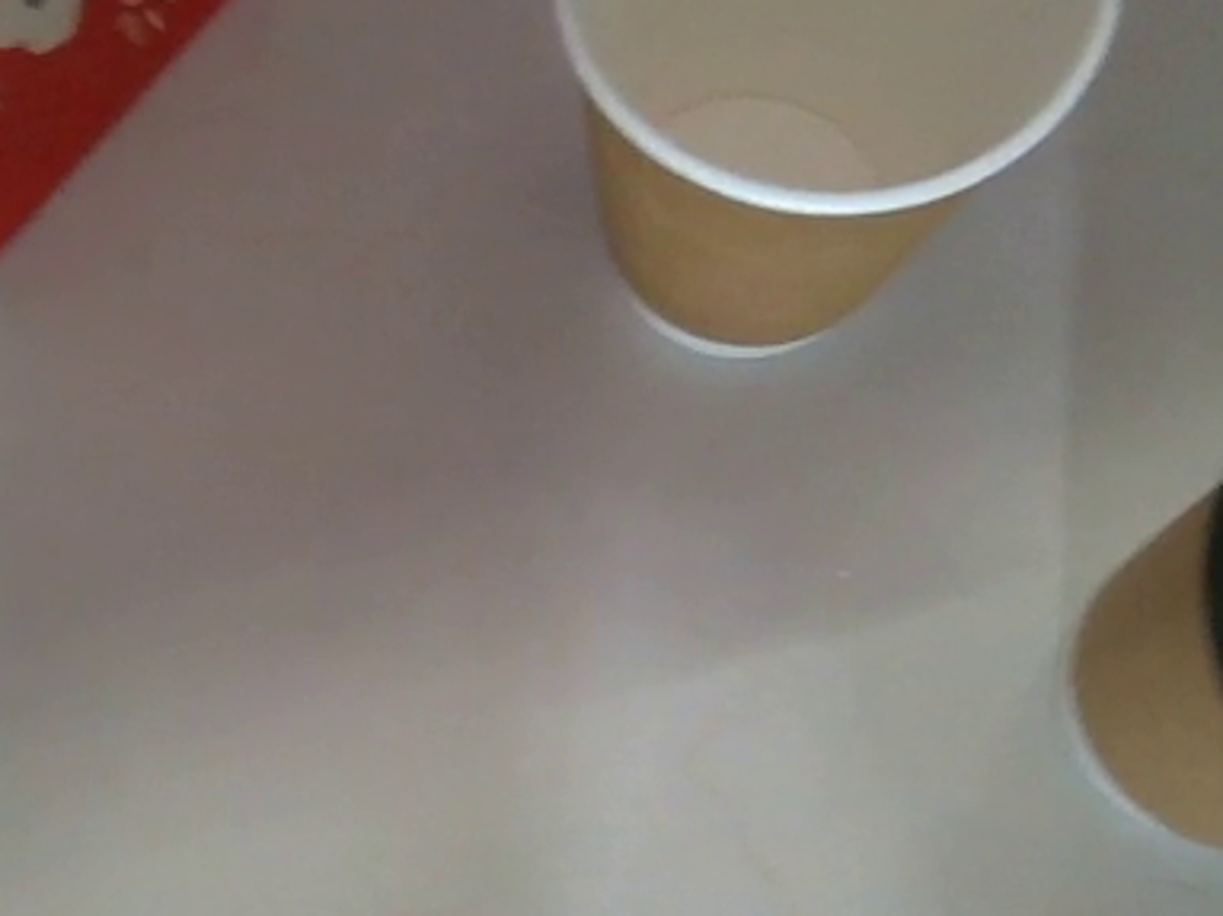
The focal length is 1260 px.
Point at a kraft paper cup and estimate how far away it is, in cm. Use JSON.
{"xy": [809, 52], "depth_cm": 26.6}
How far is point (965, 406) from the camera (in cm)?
27.5
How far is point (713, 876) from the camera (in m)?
0.261
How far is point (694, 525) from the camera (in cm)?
27.5
